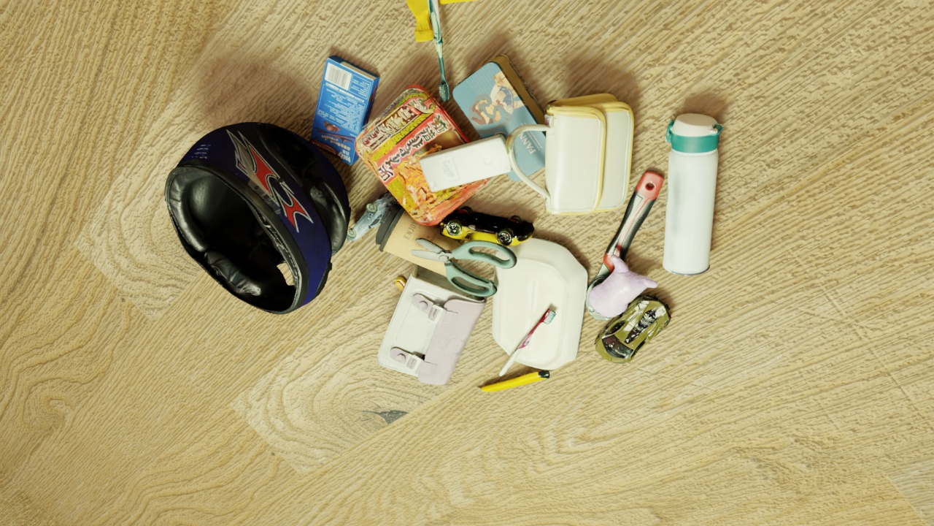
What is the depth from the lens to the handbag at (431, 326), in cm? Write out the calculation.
Opposite edges: (441, 276), (395, 371)
Real size across the view ≈ 18.7 cm
Size in pixels = √((441 - 395)² + (371 - 276)²) = 106 px
Focal length ≈ 670 px
Distance = focal length · real size / size in pixels = 670 · 18.7 / 106 = 118.2 cm
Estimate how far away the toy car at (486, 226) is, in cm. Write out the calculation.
Opposite edges: (443, 219), (532, 235)
Real size across the view ≈ 14.6 cm
Size in pixels = √((532 - 443)² + (235 - 219)²) = 90 px
Distance = focal length · real size / size in pixels = 670 · 14.6 / 90 = 108.7 cm
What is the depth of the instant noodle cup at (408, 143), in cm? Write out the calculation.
Opposite edges: (384, 109), (465, 202)
Real size across the view ≈ 19.2 cm
Size in pixels = √((465 - 384)² + (202 - 109)²) = 123 px
Distance = focal length · real size / size in pixels = 670 · 19.2 / 123 = 104.6 cm
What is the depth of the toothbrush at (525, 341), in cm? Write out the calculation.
Opposite edges: (554, 309), (499, 375)
Real size across the view ≈ 14.6 cm
Size in pixels = √((554 - 499)² + (375 - 309)²) = 86 px
Distance = focal length · real size / size in pixels = 670 · 14.6 / 86 = 113.7 cm
